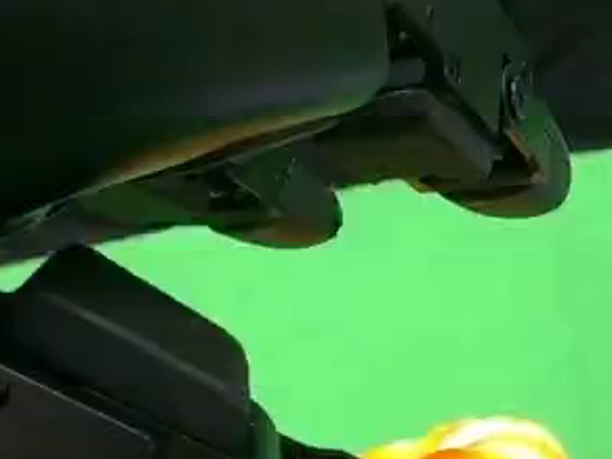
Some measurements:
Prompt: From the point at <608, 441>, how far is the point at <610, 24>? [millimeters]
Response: I'd say 531 mm.

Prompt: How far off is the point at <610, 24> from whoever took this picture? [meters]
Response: The depth is 0.711 m.

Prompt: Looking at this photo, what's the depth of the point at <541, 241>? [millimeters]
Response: Looks like 416 mm.

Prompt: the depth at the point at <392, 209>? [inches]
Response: Roughly 20.3 in.

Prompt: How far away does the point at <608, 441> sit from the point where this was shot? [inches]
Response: It's about 10.6 in away.

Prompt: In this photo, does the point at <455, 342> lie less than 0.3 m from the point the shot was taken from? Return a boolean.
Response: false

